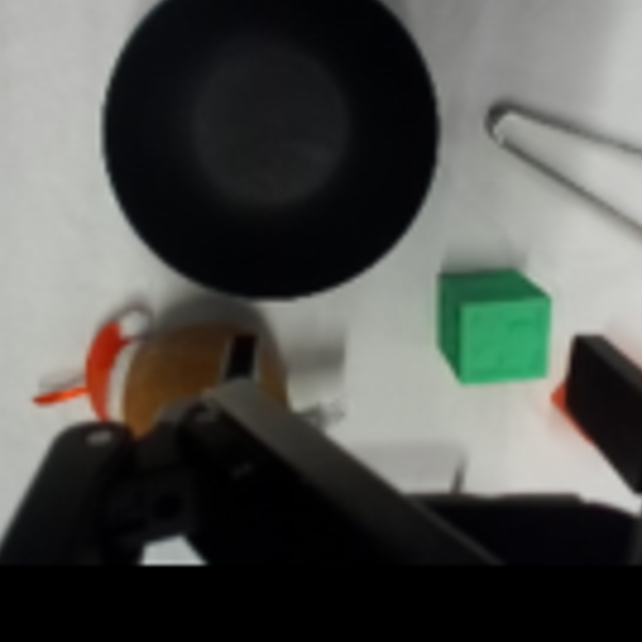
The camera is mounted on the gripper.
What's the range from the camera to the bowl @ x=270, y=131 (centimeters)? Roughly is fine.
It's about 35 cm away.

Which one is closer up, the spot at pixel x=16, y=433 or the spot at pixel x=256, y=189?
It looks like the spot at pixel x=256, y=189 is nearer.

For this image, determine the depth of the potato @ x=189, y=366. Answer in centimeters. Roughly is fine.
The camera is 33 cm from the potato @ x=189, y=366.

